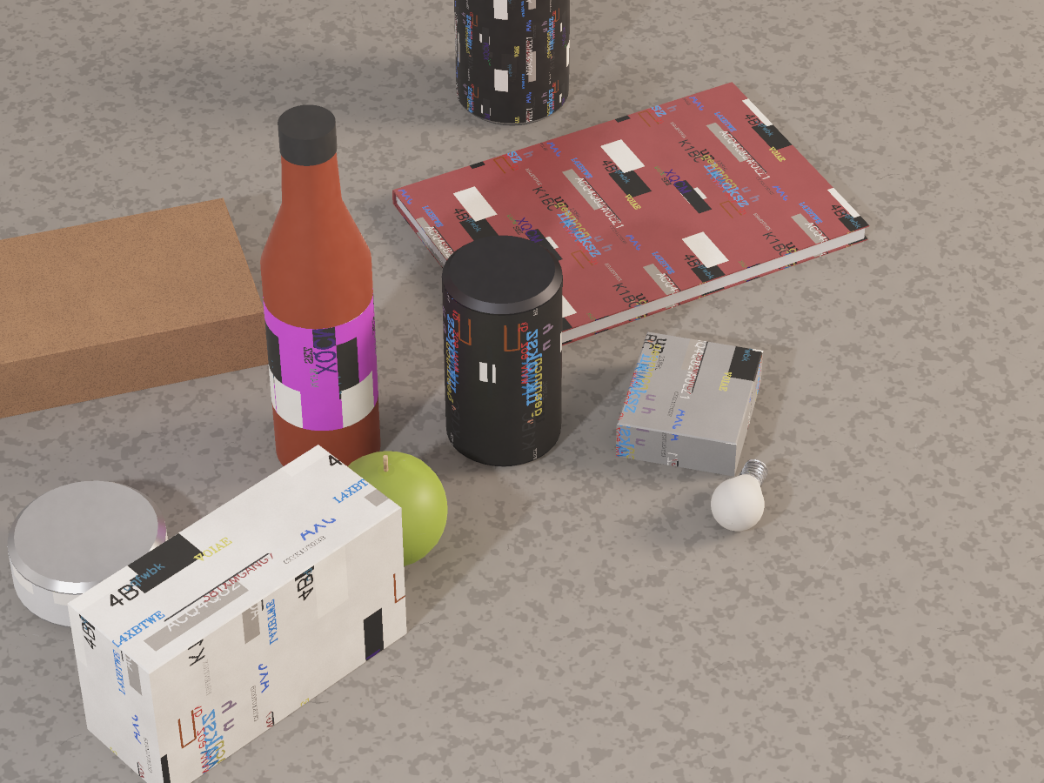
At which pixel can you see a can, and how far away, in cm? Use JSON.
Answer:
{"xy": [503, 350], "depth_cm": 154.8}

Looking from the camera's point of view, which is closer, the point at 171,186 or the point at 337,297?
the point at 337,297

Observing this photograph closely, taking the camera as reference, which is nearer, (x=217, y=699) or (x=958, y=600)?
(x=217, y=699)

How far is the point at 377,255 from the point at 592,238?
13.3cm

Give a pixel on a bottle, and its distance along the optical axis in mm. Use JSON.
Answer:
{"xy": [318, 303], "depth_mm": 1515}

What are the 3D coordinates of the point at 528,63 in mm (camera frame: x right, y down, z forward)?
(4, -209, 1811)

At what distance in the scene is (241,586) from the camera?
1413 mm

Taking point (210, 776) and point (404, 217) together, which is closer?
point (210, 776)

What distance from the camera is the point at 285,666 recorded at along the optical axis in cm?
145.2

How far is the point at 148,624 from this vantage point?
139.4cm

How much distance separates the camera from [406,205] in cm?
176.8

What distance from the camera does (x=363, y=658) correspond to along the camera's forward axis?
150.0 centimetres

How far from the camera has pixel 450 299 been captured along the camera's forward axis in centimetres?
154.4

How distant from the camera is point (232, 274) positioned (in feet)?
5.488

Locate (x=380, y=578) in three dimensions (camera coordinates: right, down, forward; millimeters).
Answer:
(-73, 97, 1473)

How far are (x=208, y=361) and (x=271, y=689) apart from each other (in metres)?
0.274

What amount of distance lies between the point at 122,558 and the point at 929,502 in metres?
0.448

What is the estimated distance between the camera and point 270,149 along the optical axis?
183.0 centimetres

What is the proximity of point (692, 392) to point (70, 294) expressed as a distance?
36.7 centimetres
